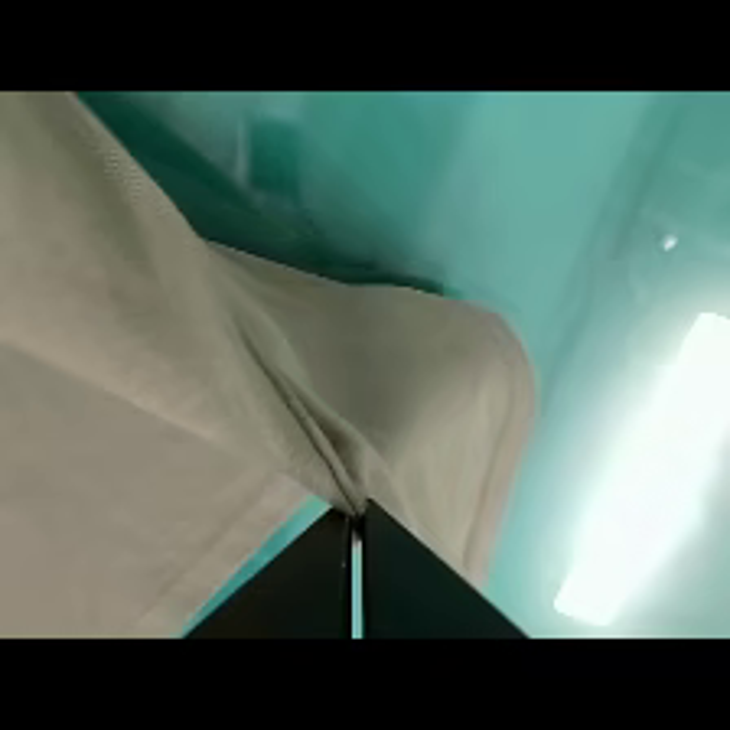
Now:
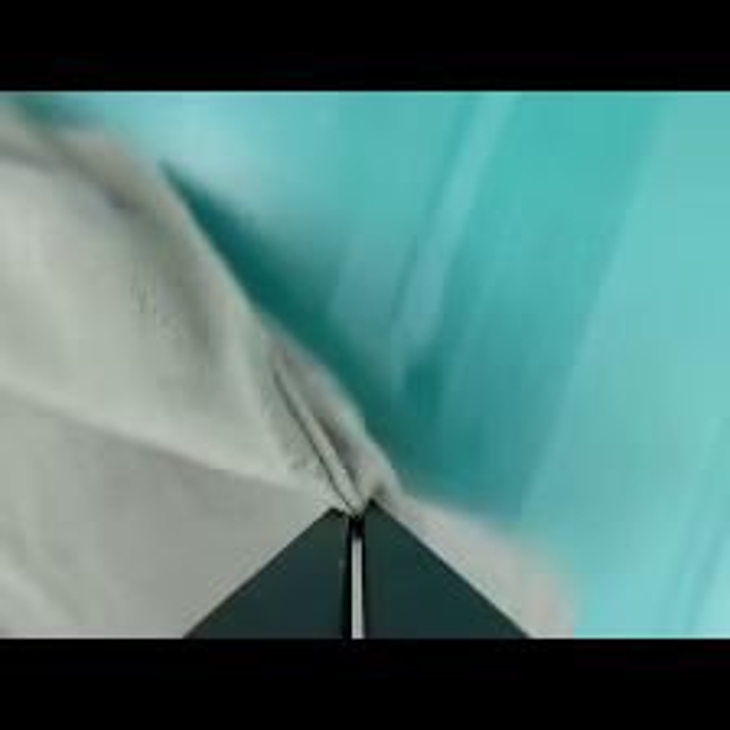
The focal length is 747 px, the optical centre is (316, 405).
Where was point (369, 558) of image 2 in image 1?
on the gripper
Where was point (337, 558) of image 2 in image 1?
on the gripper
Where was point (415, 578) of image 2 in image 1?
on the gripper
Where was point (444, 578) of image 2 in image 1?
on the gripper
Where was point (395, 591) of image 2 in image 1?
on the gripper
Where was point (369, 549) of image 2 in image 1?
on the gripper
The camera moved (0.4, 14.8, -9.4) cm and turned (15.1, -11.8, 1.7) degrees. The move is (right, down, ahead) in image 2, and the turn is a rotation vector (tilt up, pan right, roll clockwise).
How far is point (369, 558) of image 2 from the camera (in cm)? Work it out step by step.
In image 1: it moves with the camera, so can't triangulate
Estimated depth ~ 13.3 cm
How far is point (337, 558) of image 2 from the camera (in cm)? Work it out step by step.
In image 1: it moves with the camera, so can't triangulate
Estimated depth ~ 13.2 cm
